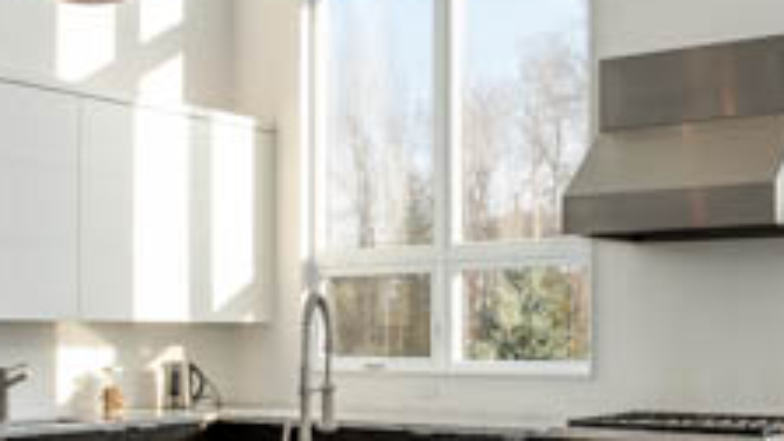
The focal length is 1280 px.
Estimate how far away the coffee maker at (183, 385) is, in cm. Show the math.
Endpoints: (160, 384), (211, 384)
Actual size ≈ 26.3 cm
Apparent size = 211 − 160 = 51 px
Depth = focal length × actual size ÷ apparent size = 1280 × 26.3 ÷ 51 = 660.1 cm
